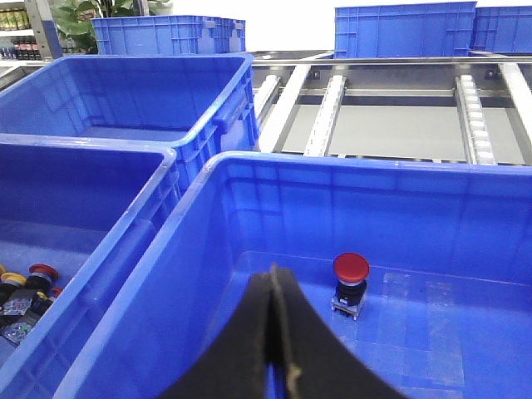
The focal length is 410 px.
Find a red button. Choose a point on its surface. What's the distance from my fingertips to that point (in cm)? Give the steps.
Where the fingertips would meet: pixel (273, 302), depth ≈ 11.7 cm
Red button: pixel (352, 266), depth ≈ 44.4 cm
Ahead = object depth − fingertip depth = 44.4 − 11.7 = 32.7 cm
Right of the fingertips ≈ 9.3 cm
Down from the fingertips ≈ 5.1 cm
Straight-line distance = √(ahead² + right² + down²) = √(32.7² + 9.3² + 5.1²) = 34.4 cm
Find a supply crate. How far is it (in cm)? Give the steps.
Location: (435, 29)
Edge pixels: (336, 31), (472, 28)
Size in pixels = √((472 − 336)² + (31 − 28)²) = 136 px
Physical size ≈ 41.8 cm
Distance = focal length × physical size / size in pixels = 410 × 41.8 / 136 = 126.0 cm
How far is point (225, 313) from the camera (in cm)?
49.9
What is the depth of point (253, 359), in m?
0.072
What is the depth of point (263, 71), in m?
1.116
